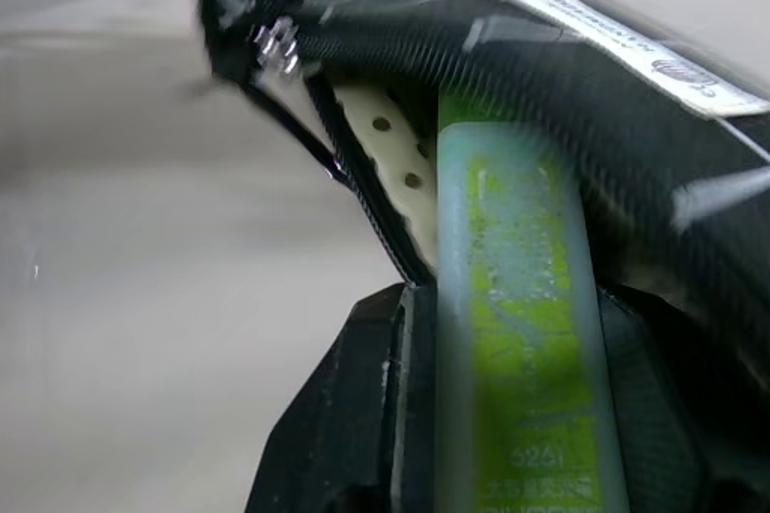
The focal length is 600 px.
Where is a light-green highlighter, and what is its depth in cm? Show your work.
Location: (521, 332)
Edge pixels: (439, 347), (602, 347)
Size in pixels = 602 - 439 = 163 px
Real size ≈ 2.2 cm
Depth = focal length * real size / size in pixels = 600 * 2.2 / 163 = 8.1 cm
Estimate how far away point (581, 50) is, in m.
0.086
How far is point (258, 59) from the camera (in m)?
0.107
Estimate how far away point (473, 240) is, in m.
0.089
